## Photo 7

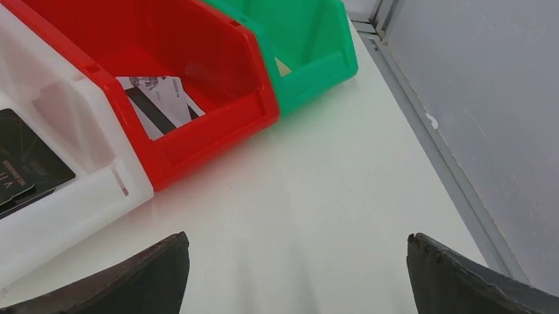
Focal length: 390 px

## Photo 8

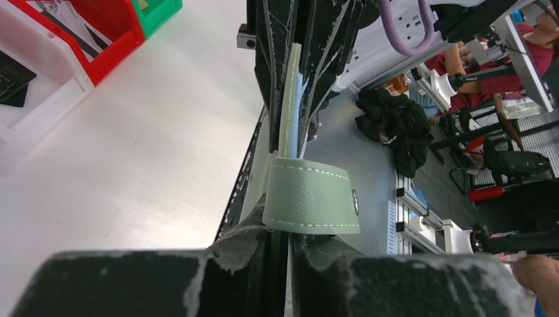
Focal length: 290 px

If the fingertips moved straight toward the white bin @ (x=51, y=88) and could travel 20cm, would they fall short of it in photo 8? Yes.
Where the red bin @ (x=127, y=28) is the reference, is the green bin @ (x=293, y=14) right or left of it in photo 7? Right.
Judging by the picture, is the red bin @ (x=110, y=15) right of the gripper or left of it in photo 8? Left.
